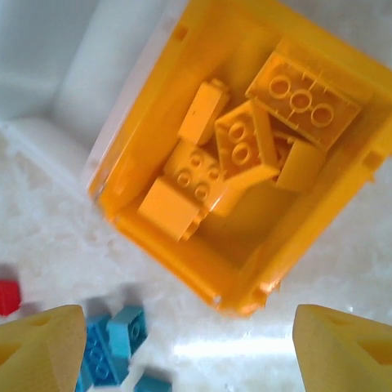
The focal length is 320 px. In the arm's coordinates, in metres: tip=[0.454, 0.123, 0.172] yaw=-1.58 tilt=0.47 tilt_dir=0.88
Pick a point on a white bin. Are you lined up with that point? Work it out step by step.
White bin: pixel (39, 77)
Spot straight below the gripper: (265, 213)
Offset right in the picture ≈ -0.176 m
Offset up in the picture ≈ 0.105 m
Picture right, in the arm's axes = (cos(yaw), sin(yaw)) = (cos(-1.58), sin(-1.58)) = (-0.009, -1.000)
Picture up, in the arm's axes = (-sin(yaw), cos(yaw)) = (1.000, -0.009)
Move = offset right × picture right + offset up × picture up = -0.176 × (-0.009, -1.000) + 0.105 × (1.000, -0.009) = (0.107, 0.175) m
Target = tip + move = (0.454, 0.123) + (0.107, 0.175) = (0.561, 0.298) m
Distance to move = √(0.107² + 0.175²) = 0.205 m
Lined up (within 0.02 m)? 0.205 ≥ 0.02, so no
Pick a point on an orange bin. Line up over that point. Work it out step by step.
Orange bin: pixel (144, 115)
Spot straight below the gripper: (265, 213)
Offset right in the picture ≈ -0.058 m
Offset up in the picture ≈ 0.067 m
Picture right, in the arm's axes = (cos(yaw), sin(yaw)) = (cos(-1.58), sin(-1.58)) = (-0.009, -1.000)
Picture up, in the arm's axes = (-sin(yaw), cos(yaw)) = (1.000, -0.009)
Move = offset right × picture right + offset up × picture up = -0.058 × (-0.009, -1.000) + 0.067 × (1.000, -0.009) = (0.068, 0.057) m
Target = tip + move = (0.454, 0.123) + (0.068, 0.057) = (0.522, 0.180) m
Distance to move = √(0.068² + 0.057²) = 0.089 m
Lined up already (within 0.02 m)? 0.089 ≥ 0.02, so no
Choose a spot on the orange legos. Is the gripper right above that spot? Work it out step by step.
Orange legos: pixel (239, 147)
Spot straight below the gripper: (265, 213)
Offset right in the picture ≈ -0.013 m
Offset up in the picture ≈ 0.050 m
Picture right, in the arm's axes = (cos(yaw), sin(yaw)) = (cos(-1.58), sin(-1.58)) = (-0.009, -1.000)
Picture up, in the arm's axes = (-sin(yaw), cos(yaw)) = (1.000, -0.009)
Move = offset right × picture right + offset up × picture up = -0.013 × (-0.009, -1.000) + 0.050 × (1.000, -0.009) = (0.050, 0.013) m
Target = tip + move = (0.454, 0.123) + (0.050, 0.013) = (0.504, 0.136) m
Distance to move = √(0.050² + 0.013²) = 0.052 m
Lined up (within 0.02 m)? 0.052 ≥ 0.02, so no
